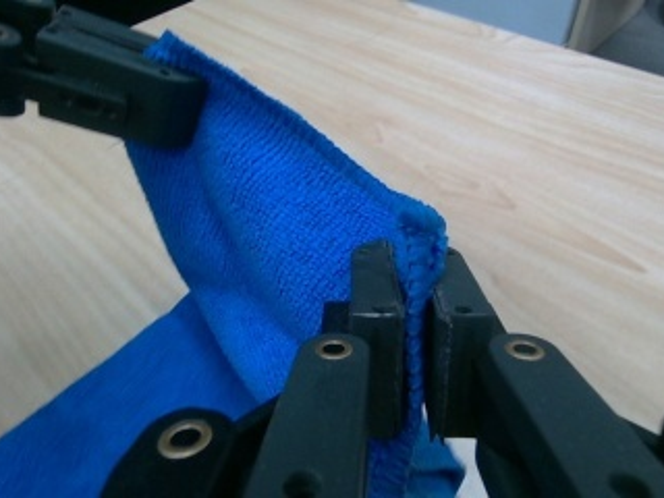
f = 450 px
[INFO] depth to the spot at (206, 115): 134 mm
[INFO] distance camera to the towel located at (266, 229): 130 mm
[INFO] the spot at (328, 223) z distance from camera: 115 mm
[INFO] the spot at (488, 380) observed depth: 68 mm
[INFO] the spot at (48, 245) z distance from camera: 271 mm
